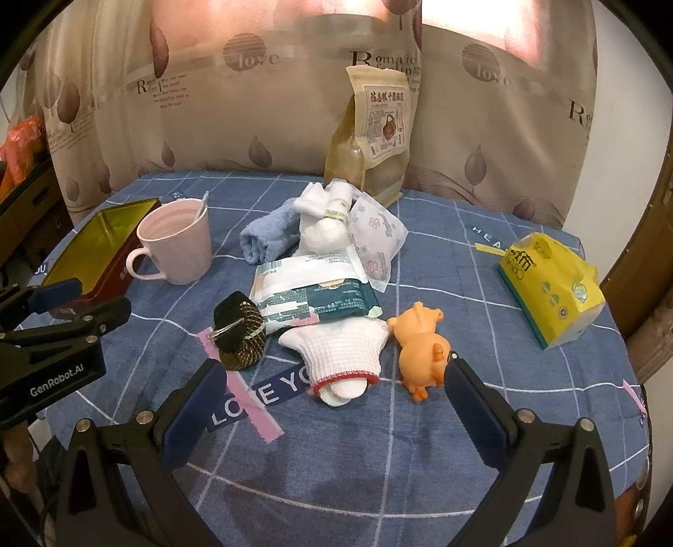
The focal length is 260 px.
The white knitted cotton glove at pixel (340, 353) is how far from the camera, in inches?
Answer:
Approx. 8.1 inches
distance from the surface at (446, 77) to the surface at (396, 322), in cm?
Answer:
Approx. 43.9 centimetres
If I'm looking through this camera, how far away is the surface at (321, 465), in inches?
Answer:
Approx. 6.4 inches
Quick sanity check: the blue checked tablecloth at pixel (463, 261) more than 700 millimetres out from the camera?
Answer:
No
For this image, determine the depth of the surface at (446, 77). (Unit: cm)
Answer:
Approx. 31.9 centimetres
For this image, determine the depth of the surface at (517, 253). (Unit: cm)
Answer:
Approx. 29.7 centimetres
